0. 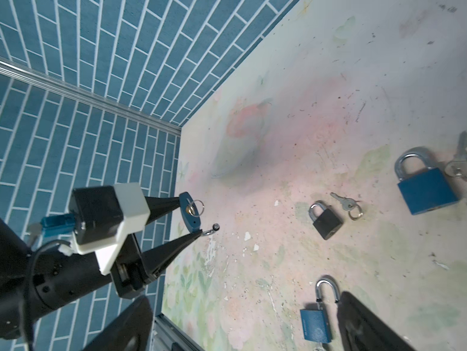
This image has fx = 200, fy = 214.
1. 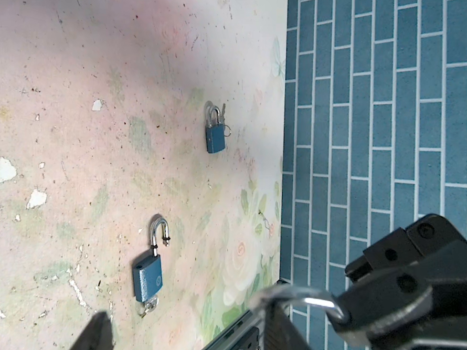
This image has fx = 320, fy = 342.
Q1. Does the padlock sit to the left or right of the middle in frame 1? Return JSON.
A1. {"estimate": "left"}

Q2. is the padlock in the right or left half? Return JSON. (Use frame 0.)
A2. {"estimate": "right"}

